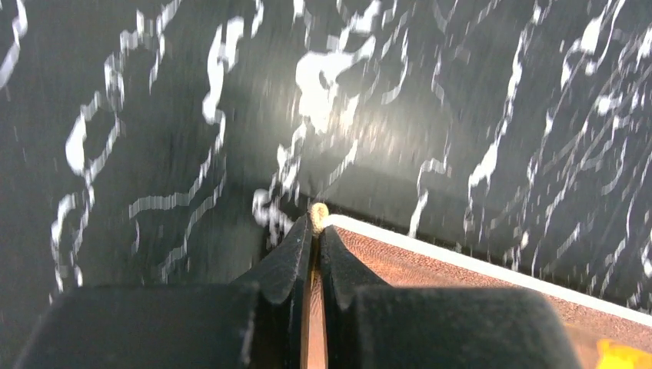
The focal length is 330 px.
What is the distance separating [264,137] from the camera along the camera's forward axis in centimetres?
18.8

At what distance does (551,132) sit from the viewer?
226mm

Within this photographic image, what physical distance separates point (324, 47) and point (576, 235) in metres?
0.23

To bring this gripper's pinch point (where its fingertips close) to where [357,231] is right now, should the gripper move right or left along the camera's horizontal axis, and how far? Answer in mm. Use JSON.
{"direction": "right", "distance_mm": 23}

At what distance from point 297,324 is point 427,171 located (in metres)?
0.15

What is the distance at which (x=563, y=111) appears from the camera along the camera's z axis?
225 mm

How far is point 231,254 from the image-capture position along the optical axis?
19.8 centimetres

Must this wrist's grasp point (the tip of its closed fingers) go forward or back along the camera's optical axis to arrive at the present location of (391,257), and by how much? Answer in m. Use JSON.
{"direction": "forward", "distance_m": 0.044}

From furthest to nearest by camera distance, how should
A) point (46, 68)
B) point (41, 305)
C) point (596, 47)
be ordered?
point (596, 47) → point (41, 305) → point (46, 68)

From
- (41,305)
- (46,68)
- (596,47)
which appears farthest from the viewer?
(596,47)

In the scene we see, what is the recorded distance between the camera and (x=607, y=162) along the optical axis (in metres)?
0.24

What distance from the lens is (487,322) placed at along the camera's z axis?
3.2 centimetres

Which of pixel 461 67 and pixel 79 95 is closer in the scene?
pixel 79 95

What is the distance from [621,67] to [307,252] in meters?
0.26

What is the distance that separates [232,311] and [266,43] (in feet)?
0.55

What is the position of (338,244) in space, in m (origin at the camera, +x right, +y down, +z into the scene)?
(0.006, 0.020, 0.115)

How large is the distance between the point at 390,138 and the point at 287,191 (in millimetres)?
70

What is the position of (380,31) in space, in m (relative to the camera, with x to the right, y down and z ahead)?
(0.034, -0.089, 0.189)

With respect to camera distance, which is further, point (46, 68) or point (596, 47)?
point (596, 47)

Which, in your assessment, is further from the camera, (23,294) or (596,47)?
(596,47)

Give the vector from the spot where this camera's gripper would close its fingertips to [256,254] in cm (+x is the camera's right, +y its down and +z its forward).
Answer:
(-3.7, 2.2, 5.2)

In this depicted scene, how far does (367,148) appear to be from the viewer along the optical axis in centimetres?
20.2

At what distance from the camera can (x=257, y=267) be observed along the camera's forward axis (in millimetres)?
94

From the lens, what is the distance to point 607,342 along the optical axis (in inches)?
9.56

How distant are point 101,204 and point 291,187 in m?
0.10

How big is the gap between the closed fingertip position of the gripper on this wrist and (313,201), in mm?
54

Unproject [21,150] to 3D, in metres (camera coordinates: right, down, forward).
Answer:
(-0.150, -0.019, 0.165)
